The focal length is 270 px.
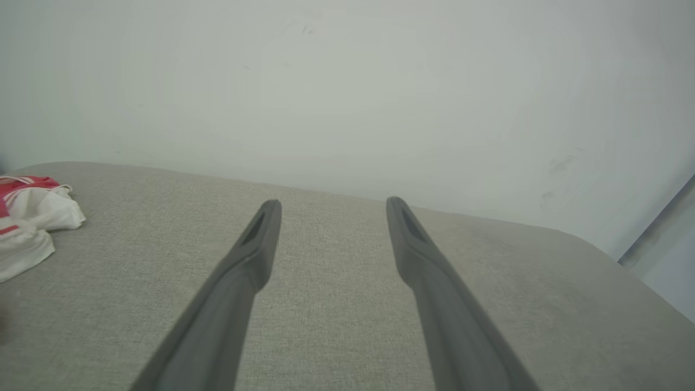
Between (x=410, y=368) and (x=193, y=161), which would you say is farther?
(x=193, y=161)

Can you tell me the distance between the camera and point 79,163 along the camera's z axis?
16.21 inches

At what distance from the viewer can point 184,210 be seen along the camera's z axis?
0.342 meters

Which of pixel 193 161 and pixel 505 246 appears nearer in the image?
pixel 505 246

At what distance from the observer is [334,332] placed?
0.778ft

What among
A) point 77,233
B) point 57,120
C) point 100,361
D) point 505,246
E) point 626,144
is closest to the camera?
point 100,361

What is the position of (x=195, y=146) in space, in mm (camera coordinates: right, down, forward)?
(-340, -91, 590)

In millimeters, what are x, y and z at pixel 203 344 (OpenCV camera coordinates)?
(-30, 33, 55)

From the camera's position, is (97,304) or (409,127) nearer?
(97,304)

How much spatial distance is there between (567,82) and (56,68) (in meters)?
1.120

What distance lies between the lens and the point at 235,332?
0.211ft

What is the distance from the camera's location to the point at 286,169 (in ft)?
2.101

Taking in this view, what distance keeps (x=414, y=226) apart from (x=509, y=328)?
293mm

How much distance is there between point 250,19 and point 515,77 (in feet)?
1.925

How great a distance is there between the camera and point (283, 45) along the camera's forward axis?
0.519 meters

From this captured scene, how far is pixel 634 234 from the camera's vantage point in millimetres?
919

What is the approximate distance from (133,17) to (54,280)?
488 mm

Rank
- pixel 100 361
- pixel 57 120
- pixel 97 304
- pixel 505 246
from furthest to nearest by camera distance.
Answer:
pixel 57 120
pixel 505 246
pixel 97 304
pixel 100 361

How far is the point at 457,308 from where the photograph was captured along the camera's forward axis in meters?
0.061

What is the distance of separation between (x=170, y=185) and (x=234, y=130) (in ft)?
0.745

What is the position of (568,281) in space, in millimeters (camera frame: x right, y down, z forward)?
(347, 148, 401)

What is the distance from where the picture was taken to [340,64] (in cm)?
54.8

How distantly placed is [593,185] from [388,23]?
0.789 meters
